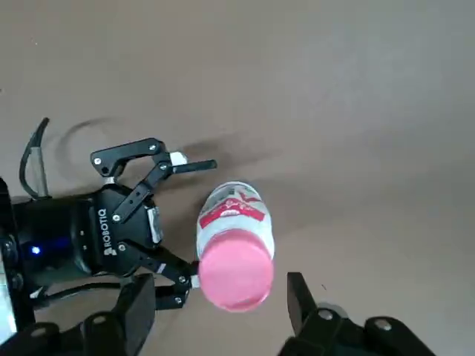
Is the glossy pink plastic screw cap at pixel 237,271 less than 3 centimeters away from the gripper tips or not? Yes
